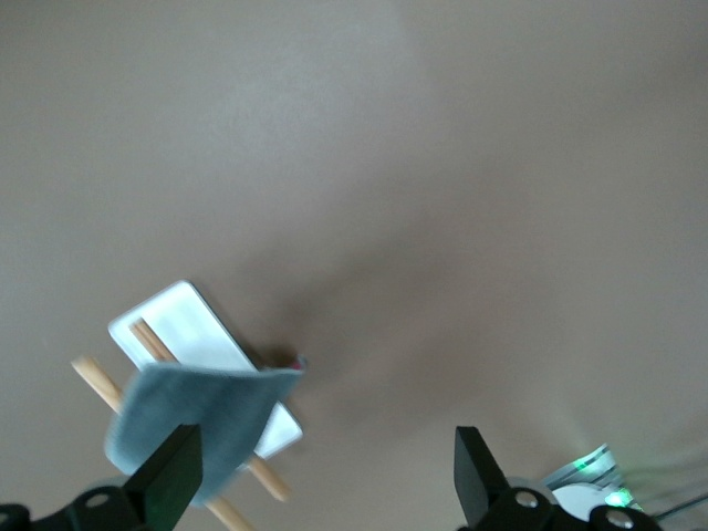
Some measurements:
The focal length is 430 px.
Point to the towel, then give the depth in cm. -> (188, 415), 38.6 cm
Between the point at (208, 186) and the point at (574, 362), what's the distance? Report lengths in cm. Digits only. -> 51.2
